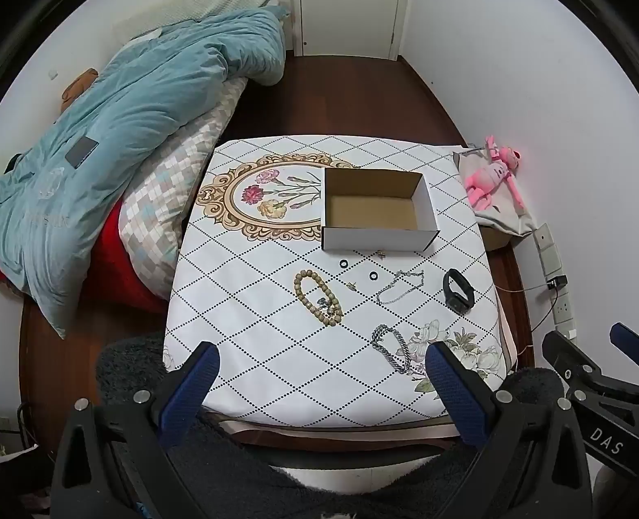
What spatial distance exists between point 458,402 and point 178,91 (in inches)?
27.30

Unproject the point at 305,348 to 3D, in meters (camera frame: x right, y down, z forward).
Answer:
(-0.021, 0.127, 0.343)

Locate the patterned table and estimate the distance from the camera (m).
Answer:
(258,319), 0.360 m

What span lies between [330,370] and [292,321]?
0.09 metres

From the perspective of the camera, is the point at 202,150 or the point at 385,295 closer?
the point at 385,295

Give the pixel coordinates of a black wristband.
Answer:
[458, 289]

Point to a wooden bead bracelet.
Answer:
[316,292]

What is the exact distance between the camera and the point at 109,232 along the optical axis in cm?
37.0

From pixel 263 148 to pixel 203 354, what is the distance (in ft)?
1.69

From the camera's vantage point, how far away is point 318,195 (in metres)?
0.46

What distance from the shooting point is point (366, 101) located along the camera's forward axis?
4.349 feet

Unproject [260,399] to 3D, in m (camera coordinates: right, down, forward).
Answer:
(-0.085, 0.198, 0.308)

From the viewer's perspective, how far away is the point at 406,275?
0.39m

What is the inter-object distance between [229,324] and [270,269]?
108 millimetres

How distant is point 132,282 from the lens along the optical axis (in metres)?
0.46

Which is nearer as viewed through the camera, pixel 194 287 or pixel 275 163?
pixel 194 287

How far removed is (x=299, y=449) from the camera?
32.6 cm

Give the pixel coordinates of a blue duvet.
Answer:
[106, 135]

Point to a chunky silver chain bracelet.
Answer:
(390, 347)

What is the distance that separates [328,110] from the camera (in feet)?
4.15

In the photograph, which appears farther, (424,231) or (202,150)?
(202,150)

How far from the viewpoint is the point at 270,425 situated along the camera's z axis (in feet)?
0.99

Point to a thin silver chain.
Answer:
[400, 287]
